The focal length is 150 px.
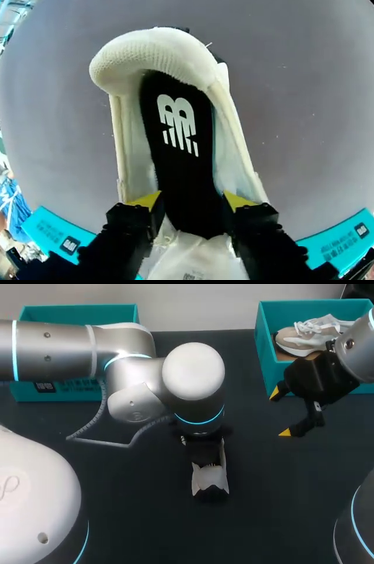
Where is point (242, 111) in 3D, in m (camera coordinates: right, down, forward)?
(0.061, -0.031, 0.156)

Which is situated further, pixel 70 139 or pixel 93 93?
pixel 70 139

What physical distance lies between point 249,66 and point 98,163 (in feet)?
0.792

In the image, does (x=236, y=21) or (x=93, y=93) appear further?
(x=93, y=93)

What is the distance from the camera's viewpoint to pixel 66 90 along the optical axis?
0.173 metres

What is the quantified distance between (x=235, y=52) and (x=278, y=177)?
0.548 feet

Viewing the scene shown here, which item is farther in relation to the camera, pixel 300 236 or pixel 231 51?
pixel 300 236

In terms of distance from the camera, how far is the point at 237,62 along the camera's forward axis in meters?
0.140

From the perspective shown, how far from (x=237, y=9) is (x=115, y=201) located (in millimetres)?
328

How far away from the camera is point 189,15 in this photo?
0.128 metres

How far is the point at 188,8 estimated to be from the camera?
4.93 inches

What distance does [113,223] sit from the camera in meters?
0.070

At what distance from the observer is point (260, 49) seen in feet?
0.431

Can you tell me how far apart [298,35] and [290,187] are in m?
0.211

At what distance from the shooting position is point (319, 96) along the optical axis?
0.135 metres

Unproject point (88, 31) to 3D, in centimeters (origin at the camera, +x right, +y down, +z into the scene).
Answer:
(-14.4, -15.3, 14.1)

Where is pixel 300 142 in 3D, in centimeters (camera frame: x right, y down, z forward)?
(14.6, 0.5, 15.8)

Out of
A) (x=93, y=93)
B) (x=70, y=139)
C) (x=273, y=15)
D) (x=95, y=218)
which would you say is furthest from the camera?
(x=95, y=218)

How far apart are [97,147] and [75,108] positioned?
6.9cm

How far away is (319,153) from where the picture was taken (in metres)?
0.158

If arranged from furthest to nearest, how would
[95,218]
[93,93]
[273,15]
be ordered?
1. [95,218]
2. [93,93]
3. [273,15]

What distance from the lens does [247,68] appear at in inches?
5.55

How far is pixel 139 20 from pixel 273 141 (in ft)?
0.717
